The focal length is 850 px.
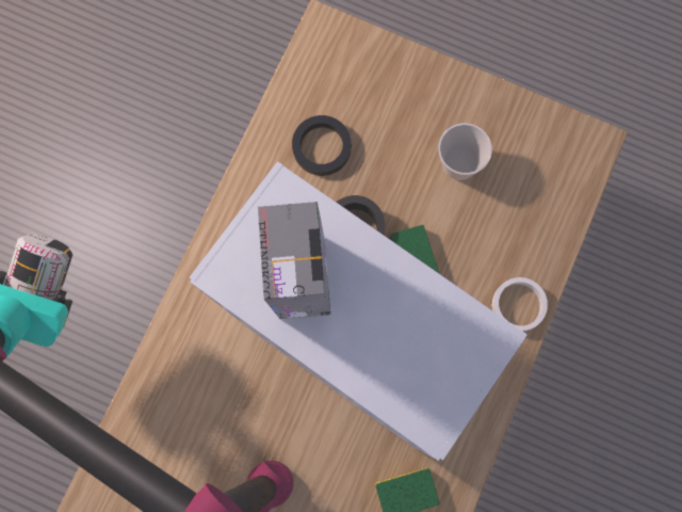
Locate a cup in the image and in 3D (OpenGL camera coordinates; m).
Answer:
[464,150], at (0.221, 0.189, -1.522)

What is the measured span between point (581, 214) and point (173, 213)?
123.8 cm

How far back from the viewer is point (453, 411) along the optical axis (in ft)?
3.205

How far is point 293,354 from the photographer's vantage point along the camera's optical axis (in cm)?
99.4

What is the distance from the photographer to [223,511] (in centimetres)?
81.0

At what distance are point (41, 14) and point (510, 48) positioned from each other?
135.5 cm

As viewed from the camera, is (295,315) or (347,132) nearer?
(295,315)

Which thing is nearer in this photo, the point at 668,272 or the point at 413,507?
the point at 413,507

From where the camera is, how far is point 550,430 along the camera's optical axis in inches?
87.56

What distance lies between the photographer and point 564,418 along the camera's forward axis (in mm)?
2229

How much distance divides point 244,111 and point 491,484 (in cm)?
122.1

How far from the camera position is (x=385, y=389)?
3.227 ft

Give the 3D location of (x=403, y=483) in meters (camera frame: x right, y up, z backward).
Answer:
(0.102, -0.373, -1.392)

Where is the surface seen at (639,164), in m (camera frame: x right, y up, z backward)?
(0.838, 0.256, -2.354)

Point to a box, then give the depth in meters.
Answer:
[293,260], 0.842 meters

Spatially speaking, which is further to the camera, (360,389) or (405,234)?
(405,234)

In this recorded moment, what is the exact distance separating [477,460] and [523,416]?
0.852 m

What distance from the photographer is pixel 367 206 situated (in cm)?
146.1

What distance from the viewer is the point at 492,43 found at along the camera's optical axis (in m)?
2.433
